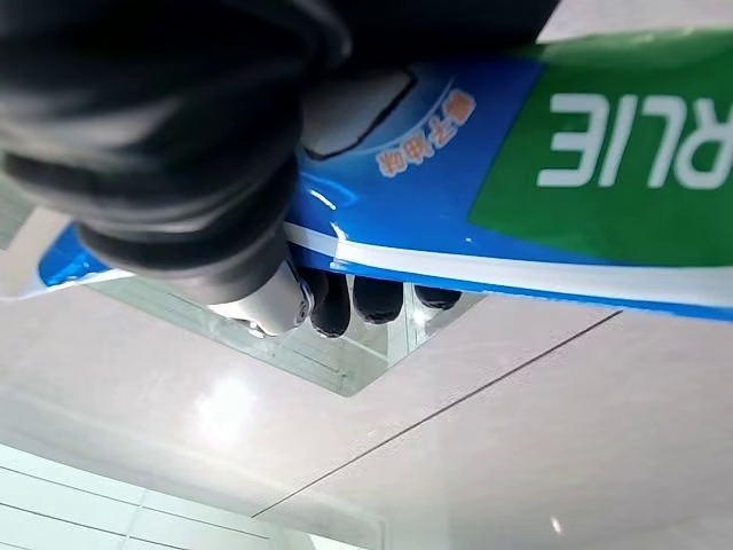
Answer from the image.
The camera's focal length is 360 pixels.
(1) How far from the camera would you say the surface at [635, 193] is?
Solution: Depth: 63 mm.
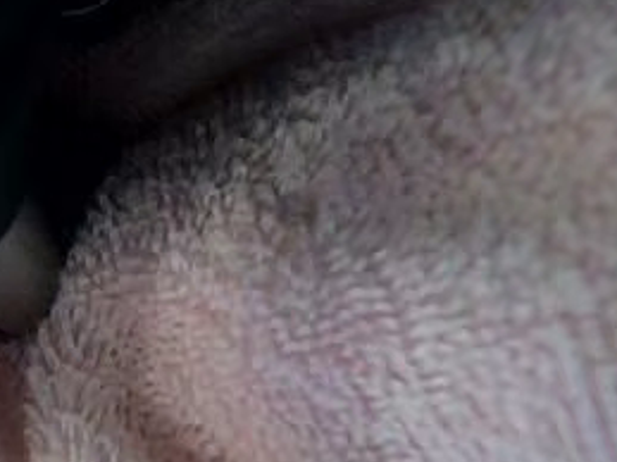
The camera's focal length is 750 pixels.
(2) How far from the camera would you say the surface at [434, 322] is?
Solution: Depth: 102 mm.
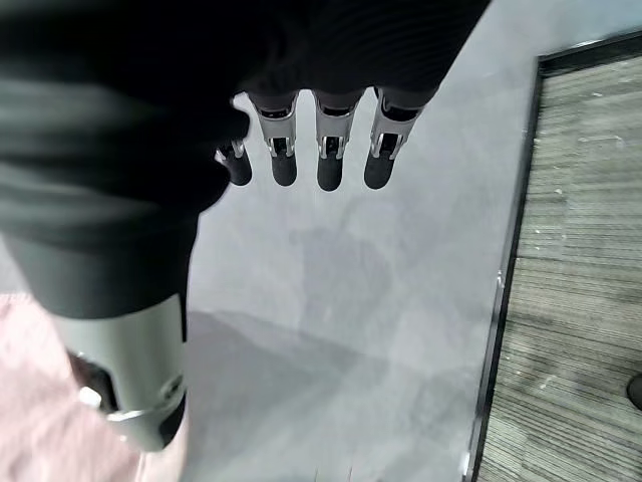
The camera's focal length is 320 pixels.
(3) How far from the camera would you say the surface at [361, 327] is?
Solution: Depth: 440 mm.
